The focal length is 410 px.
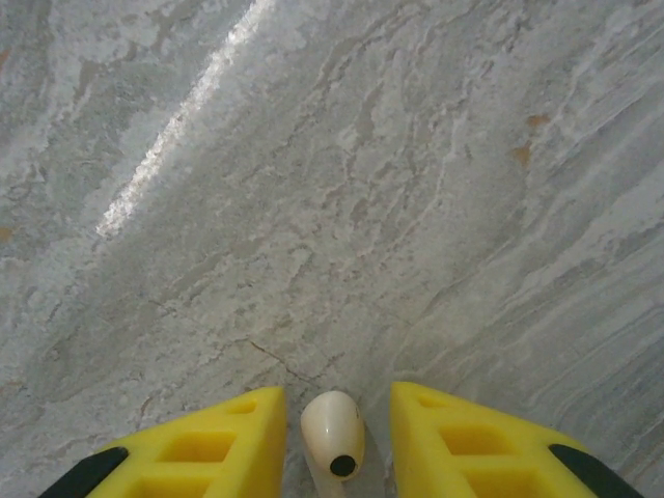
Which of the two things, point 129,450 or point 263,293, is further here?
point 263,293

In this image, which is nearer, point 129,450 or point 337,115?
point 129,450

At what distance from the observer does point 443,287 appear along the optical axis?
9.4cm

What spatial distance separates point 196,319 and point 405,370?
5.2 cm

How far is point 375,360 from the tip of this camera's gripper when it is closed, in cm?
1.3

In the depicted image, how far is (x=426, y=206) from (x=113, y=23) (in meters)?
0.081

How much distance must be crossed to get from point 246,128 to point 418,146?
1.52 inches

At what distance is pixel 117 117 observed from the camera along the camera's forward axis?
0.092 metres

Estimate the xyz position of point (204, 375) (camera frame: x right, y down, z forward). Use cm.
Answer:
(-3.2, 3.1, 10.0)

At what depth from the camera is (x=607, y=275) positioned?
0.299ft

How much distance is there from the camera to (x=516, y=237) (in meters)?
0.091

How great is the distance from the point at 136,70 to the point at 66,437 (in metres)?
0.094

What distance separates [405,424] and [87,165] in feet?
0.296

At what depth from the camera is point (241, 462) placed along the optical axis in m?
0.060

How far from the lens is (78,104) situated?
9.2cm

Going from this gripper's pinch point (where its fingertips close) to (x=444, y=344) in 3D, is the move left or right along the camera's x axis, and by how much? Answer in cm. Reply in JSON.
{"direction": "right", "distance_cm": 2.5}

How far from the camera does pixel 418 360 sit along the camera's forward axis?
0.317 feet

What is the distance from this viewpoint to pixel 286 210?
0.093 meters

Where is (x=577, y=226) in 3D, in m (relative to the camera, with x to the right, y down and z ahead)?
(0.055, -0.005, 0.090)

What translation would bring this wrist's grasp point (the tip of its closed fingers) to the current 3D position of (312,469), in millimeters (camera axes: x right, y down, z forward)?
(-6, 20, 7)

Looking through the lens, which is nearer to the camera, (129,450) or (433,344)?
(129,450)

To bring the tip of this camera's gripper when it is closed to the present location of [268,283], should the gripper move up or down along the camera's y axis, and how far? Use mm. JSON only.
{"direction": "up", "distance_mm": 27}

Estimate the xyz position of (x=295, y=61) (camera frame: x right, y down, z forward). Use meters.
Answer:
(-0.008, -0.041, 0.088)

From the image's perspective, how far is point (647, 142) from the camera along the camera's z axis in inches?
3.40

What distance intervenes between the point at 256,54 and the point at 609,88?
0.076 meters
